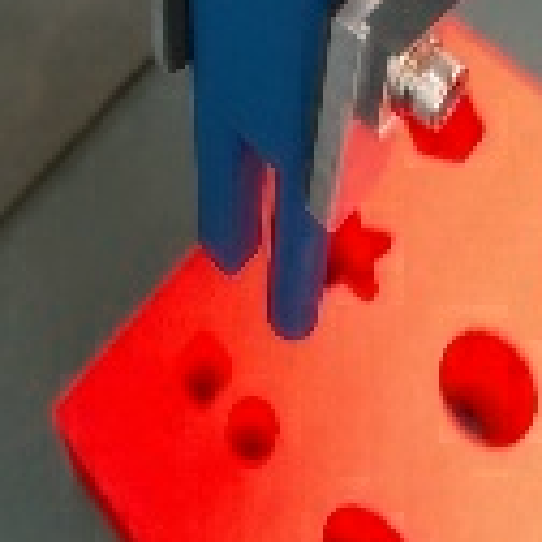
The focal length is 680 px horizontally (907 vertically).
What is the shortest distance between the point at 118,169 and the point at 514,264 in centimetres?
19.3

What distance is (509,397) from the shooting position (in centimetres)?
27.1

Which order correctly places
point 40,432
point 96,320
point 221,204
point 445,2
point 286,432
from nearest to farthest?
1. point 445,2
2. point 221,204
3. point 286,432
4. point 40,432
5. point 96,320

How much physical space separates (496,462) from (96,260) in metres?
0.19

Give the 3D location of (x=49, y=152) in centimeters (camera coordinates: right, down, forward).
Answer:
(-11.3, -4.5, 33.5)

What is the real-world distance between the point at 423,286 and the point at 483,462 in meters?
0.06

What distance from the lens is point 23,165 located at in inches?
12.86

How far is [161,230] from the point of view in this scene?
332mm

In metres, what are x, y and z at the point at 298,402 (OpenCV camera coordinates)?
(0.010, 0.035, 0.246)

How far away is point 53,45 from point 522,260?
233 mm

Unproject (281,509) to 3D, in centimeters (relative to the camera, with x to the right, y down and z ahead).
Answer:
(0.3, 6.0, 23.0)

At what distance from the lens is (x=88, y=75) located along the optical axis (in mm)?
345

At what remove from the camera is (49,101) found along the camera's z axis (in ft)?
1.09

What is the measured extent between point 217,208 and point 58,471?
0.15m

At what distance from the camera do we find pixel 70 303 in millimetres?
312

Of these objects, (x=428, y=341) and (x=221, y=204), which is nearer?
(x=221, y=204)

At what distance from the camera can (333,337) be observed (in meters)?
0.26

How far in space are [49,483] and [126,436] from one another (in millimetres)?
62

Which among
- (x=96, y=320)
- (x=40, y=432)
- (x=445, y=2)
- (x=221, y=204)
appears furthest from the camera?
(x=96, y=320)

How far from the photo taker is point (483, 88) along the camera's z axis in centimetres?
31.4

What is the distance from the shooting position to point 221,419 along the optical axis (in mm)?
242

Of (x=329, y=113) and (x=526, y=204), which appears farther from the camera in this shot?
(x=526, y=204)
